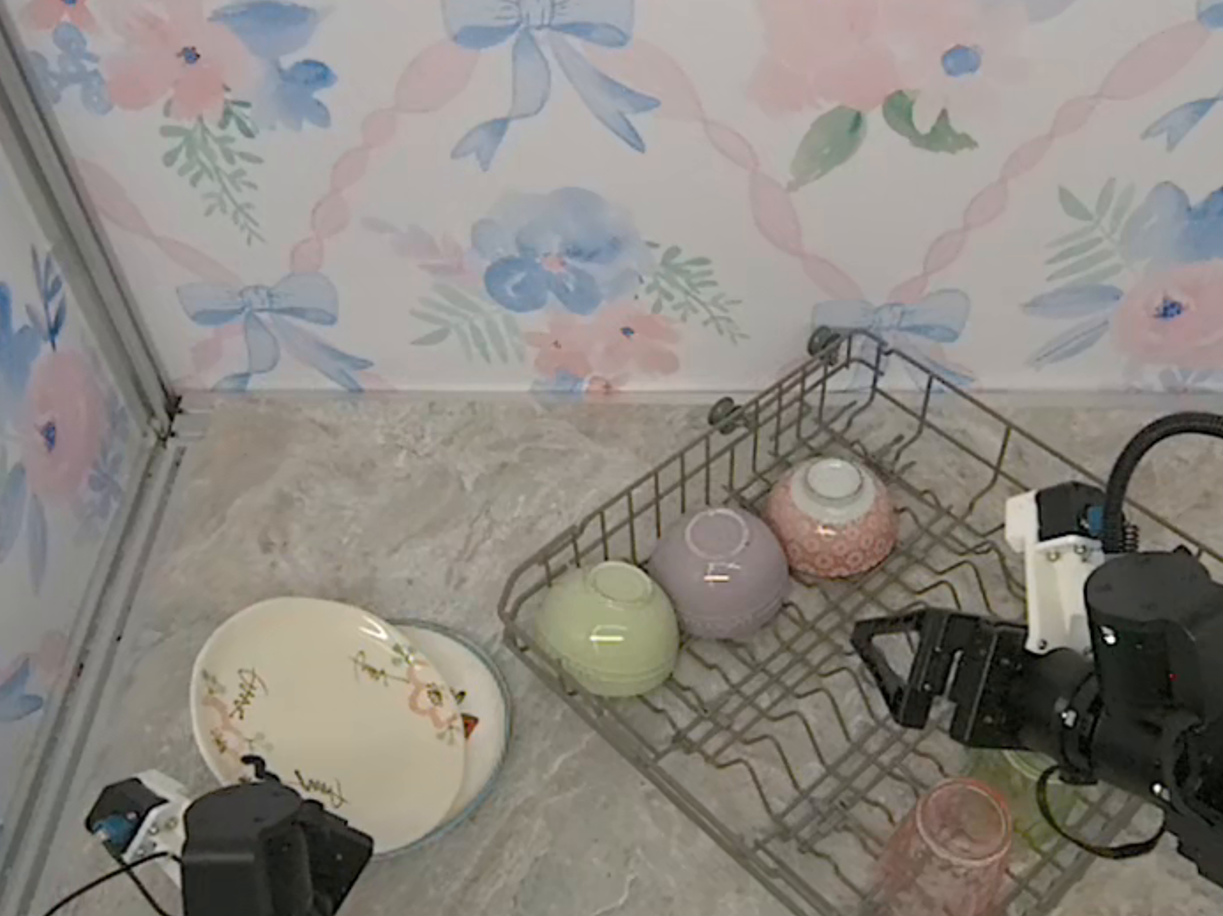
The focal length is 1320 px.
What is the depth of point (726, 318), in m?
1.20
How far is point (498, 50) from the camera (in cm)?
100.0
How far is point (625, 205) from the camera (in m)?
1.10
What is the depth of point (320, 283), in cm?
116.4
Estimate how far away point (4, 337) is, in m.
1.02
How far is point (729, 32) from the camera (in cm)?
99.5
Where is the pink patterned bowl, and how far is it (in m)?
(833, 514), 1.078 m
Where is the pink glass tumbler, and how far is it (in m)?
(946, 863), 0.846 m
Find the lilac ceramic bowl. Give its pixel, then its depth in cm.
(717, 572), 104.6 cm
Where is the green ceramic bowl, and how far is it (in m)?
(609, 627), 0.986 m
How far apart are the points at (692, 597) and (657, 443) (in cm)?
21.7
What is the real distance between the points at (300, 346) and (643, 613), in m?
0.47
